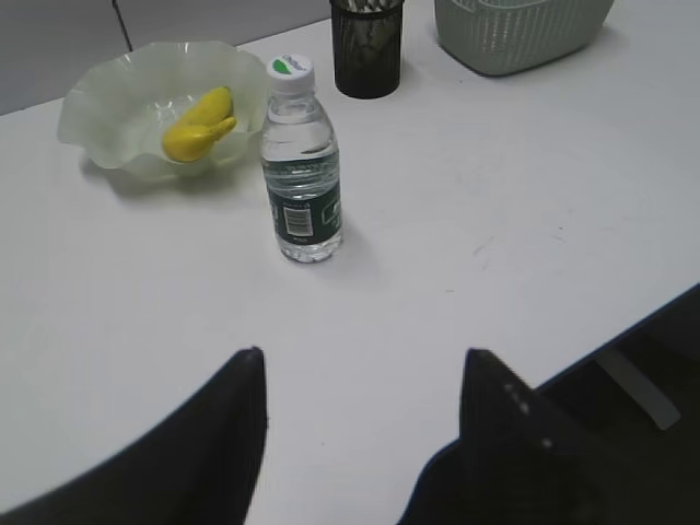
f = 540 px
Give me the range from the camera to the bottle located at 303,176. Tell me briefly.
Estimated at 15.4 inches.
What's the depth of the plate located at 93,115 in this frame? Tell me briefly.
Roughly 22.0 inches from the viewpoint.
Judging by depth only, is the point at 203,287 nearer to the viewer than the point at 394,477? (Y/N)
N
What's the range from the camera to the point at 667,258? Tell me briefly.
Roughly 17.9 inches from the viewpoint.
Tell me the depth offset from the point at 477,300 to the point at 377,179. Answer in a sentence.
It's 3.9 inches farther away.
